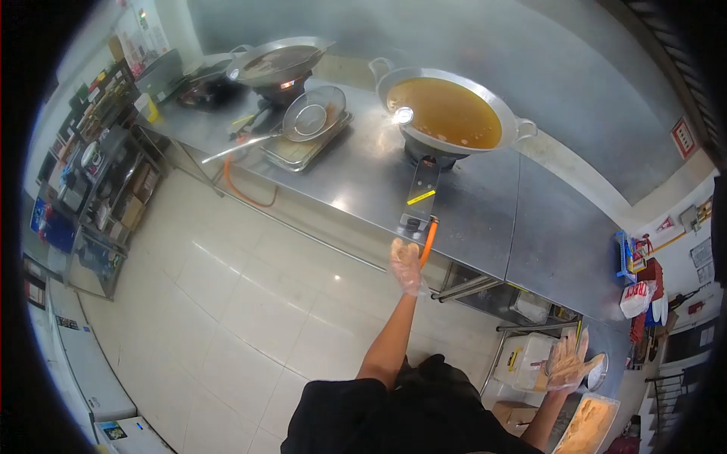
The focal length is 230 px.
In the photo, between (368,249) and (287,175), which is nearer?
(287,175)

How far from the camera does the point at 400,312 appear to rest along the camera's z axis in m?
0.540

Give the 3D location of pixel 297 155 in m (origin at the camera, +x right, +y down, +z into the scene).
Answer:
(-0.321, -0.291, 0.858)

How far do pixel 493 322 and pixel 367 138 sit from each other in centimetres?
148.6

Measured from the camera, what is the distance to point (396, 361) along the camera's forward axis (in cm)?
43.8

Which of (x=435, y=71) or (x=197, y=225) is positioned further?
(x=197, y=225)

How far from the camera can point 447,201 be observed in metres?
0.849

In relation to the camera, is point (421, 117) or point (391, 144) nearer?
point (421, 117)

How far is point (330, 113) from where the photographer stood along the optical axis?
0.911m

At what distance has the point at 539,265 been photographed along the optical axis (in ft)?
2.550

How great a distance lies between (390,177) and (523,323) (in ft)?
4.492

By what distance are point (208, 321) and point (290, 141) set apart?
147.2 cm

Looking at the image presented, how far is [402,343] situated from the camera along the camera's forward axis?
1.611 feet

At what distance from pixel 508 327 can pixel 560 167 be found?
1.162 meters

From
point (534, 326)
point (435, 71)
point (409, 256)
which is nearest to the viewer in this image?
point (409, 256)

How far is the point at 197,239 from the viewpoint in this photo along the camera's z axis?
74.13 inches

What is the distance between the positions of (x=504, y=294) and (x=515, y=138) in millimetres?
1163

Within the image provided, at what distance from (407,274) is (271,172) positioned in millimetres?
713

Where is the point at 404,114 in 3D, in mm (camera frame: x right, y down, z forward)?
(72, -303, 564)

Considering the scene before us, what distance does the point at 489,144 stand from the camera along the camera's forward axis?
0.675 metres

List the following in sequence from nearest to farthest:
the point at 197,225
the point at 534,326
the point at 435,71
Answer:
the point at 435,71 < the point at 534,326 < the point at 197,225

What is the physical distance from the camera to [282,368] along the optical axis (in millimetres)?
1267

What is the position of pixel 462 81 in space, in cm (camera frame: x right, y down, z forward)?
(35.9, -62.4, 79.7)
